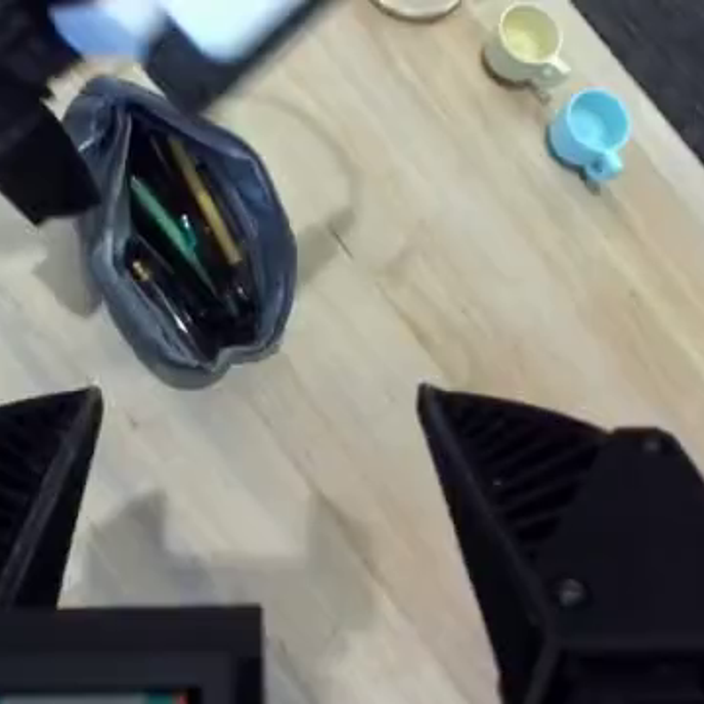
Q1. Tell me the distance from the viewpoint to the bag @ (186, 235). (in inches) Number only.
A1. 19.8

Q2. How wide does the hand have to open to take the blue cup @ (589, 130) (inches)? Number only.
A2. 2.3

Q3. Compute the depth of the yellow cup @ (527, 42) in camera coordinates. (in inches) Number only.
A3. 23.4

